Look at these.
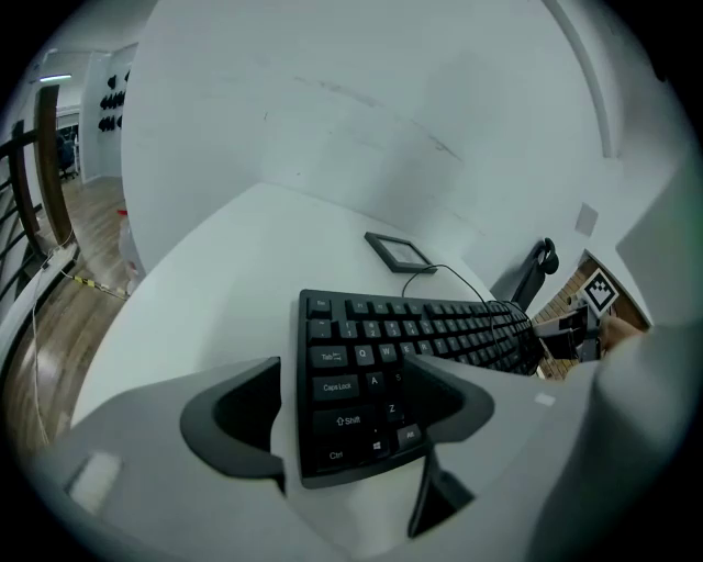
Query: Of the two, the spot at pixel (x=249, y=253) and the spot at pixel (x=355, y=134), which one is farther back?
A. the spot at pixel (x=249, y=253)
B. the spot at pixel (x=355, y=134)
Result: B.
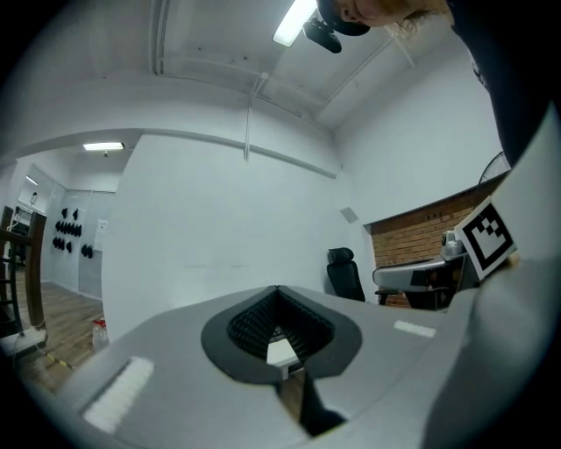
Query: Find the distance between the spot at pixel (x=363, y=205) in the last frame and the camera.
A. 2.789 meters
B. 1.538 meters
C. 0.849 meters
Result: B.
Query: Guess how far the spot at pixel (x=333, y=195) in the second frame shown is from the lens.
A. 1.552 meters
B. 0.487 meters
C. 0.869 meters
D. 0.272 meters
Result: A.
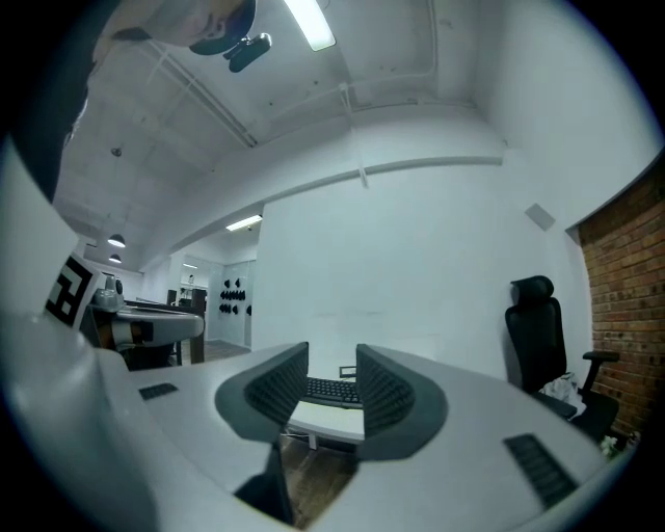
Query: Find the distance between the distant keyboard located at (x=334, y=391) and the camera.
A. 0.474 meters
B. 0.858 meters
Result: A.
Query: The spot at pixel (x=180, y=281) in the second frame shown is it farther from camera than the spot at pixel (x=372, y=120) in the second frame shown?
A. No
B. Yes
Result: A.
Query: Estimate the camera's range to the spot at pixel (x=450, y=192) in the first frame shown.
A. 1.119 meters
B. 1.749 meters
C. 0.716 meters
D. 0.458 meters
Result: D.
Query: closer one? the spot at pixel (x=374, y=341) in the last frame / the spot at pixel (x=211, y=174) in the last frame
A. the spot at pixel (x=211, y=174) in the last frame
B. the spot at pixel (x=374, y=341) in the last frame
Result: B.
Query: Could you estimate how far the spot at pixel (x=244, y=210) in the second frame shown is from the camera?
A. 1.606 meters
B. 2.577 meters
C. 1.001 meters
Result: C.
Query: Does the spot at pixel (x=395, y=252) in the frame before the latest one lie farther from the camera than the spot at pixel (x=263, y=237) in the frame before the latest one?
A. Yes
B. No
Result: A.
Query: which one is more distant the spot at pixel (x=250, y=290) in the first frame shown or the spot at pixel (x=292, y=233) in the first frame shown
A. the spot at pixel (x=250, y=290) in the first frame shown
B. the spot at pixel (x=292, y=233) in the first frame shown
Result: B.
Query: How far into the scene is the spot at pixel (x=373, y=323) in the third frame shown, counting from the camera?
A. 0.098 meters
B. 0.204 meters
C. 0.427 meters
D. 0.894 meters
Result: D.
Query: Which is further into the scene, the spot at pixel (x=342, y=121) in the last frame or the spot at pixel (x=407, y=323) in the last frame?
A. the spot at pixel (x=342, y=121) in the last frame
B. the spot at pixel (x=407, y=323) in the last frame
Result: A.
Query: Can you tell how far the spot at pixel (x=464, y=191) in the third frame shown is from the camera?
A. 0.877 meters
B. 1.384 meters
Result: A.
